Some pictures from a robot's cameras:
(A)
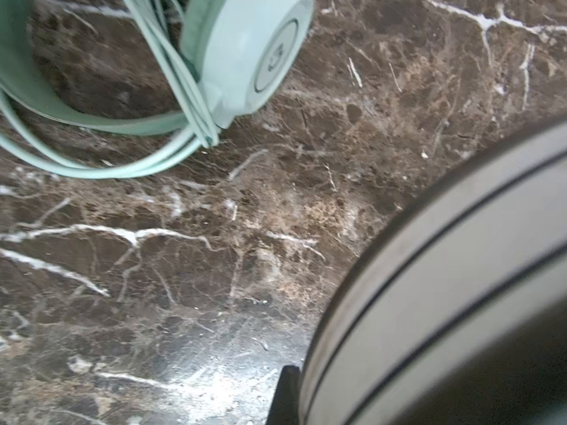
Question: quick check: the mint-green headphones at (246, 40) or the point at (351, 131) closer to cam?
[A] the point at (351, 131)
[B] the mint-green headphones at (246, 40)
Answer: [B] the mint-green headphones at (246, 40)

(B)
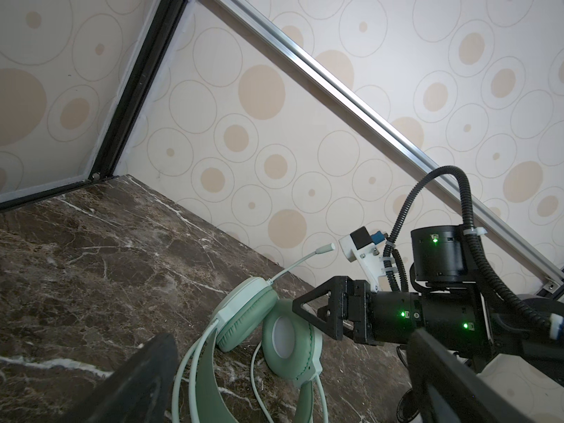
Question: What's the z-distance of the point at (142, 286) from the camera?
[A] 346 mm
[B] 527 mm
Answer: [A] 346 mm

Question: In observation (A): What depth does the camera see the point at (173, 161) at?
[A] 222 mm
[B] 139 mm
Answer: [A] 222 mm

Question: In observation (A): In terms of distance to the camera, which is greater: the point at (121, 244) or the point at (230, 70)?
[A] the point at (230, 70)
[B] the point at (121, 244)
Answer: [B] the point at (121, 244)

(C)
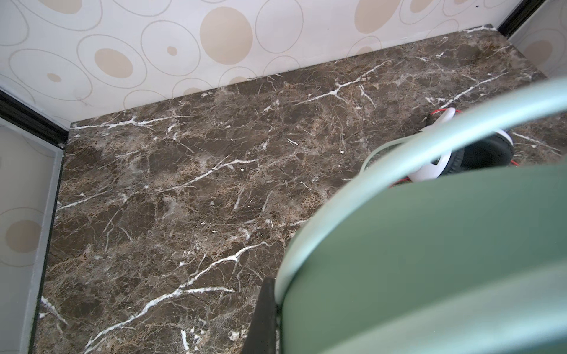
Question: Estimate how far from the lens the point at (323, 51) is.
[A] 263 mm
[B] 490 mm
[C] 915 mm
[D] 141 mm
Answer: [B] 490 mm

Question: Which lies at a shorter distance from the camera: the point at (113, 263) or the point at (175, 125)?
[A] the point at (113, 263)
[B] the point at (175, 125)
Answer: [A] the point at (113, 263)

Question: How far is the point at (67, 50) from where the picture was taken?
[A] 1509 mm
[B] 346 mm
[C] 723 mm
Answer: [B] 346 mm

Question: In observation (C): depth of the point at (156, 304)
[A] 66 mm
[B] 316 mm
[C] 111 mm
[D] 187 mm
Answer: [B] 316 mm

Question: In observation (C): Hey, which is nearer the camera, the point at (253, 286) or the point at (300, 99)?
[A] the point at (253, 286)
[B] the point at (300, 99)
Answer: [A] the point at (253, 286)

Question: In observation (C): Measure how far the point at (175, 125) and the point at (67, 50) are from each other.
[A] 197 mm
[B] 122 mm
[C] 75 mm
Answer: [A] 197 mm

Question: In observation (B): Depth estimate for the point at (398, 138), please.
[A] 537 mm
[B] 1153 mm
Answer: [A] 537 mm

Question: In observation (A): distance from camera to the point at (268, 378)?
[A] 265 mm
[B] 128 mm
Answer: [A] 265 mm

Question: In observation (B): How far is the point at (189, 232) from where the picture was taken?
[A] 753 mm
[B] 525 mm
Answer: [B] 525 mm

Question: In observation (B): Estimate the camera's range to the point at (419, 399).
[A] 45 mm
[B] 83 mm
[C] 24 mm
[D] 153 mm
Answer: [B] 83 mm

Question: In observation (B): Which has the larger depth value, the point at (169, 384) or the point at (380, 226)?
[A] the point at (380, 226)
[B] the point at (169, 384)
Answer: [A] the point at (380, 226)

